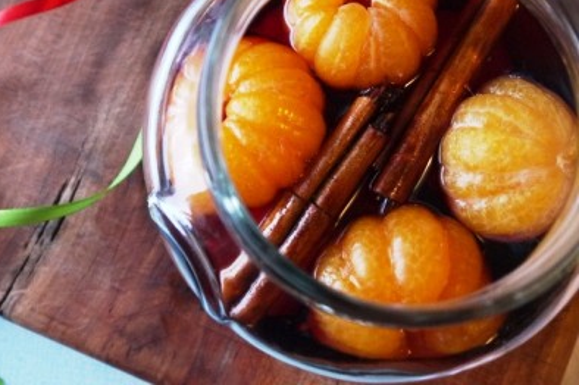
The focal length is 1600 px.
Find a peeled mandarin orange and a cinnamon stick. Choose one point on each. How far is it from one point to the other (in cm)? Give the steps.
Peeled mandarin orange: pixel (403, 279), depth ~ 46.6 cm
Cinnamon stick: pixel (444, 99), depth ~ 49.2 cm
Gap across the image ~ 5.5 cm
Depth gap = 49.2 - 46.6 = 2.6 cm
Distance = sqrt(gap across the image**2 + depth gap**2) = sqrt(5.5**2 + 2.6**2) = 6.1 cm
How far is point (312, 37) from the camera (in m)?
0.49
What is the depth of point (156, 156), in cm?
51.2
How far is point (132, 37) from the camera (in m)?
0.57
